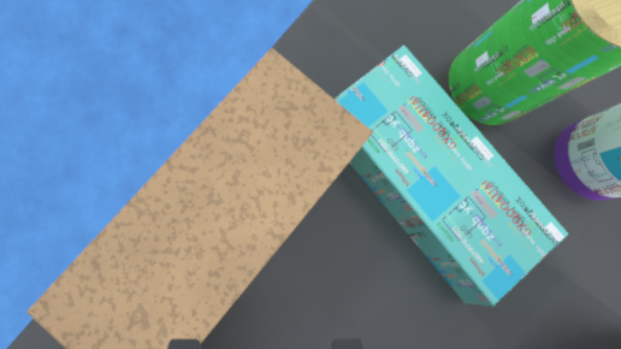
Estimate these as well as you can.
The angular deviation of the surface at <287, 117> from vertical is 90 degrees.
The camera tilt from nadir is 14 degrees.
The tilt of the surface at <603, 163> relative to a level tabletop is 90 degrees.
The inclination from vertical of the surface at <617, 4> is 90 degrees.
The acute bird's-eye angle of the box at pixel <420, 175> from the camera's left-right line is 50 degrees.
